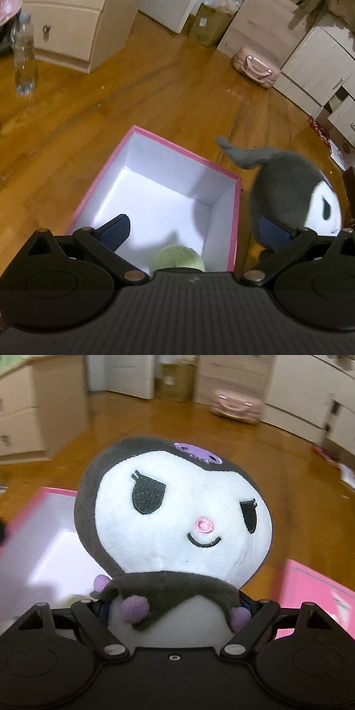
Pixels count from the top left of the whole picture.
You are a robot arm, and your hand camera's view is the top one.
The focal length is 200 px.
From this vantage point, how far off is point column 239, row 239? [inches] 15.5 inches from the camera.
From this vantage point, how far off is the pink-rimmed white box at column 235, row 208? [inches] 12.1 inches from the camera.
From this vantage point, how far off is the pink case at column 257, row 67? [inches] 36.5 inches from the camera.
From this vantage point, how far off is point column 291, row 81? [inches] 41.0 inches from the camera.
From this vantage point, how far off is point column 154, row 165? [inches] 14.3 inches from the camera.
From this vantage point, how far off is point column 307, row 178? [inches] 7.0 inches from the camera.
